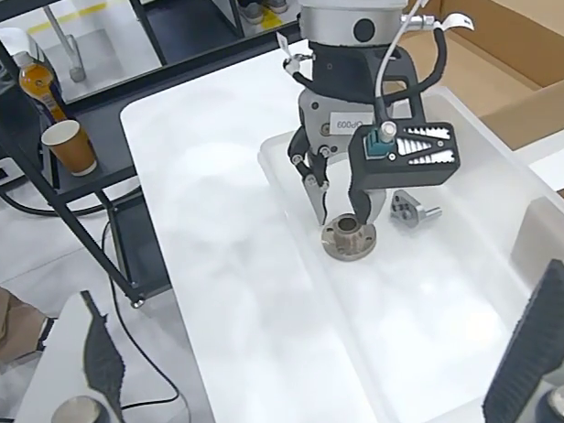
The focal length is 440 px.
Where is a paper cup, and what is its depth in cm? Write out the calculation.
Position in the image: (68, 141)
Endpoints: (53, 125), (94, 168)
Size in pixels = √((94 - 53)² + (168 - 125)²) = 59 px
Real size ≈ 11.6 cm
Depth = focal length × real size / size in pixels = 440 × 11.6 / 59 = 86.5 cm
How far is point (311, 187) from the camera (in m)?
0.403
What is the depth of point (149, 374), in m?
1.091
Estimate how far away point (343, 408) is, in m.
0.344
